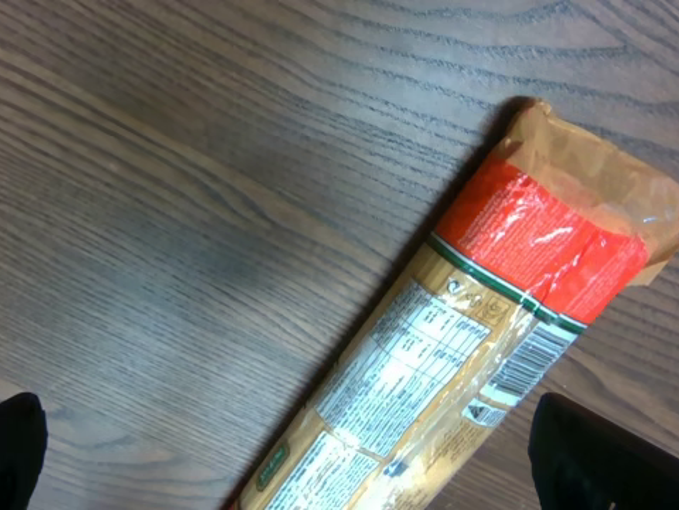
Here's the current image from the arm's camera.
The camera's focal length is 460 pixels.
<question>With the least rotation, the arm should get the barcode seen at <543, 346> off the edge of the image. Should the camera yaw right or left?
A. left B. right</question>
<answer>A</answer>
<question>Would the barcode sit on the right once the photo is rotated through 180 degrees?
A. no B. yes</question>
<answer>A</answer>
<question>If you faced the camera, which of your ears, right or left, would be nearer to the packet seen at <569, 220>?
A. right B. left</question>
<answer>B</answer>
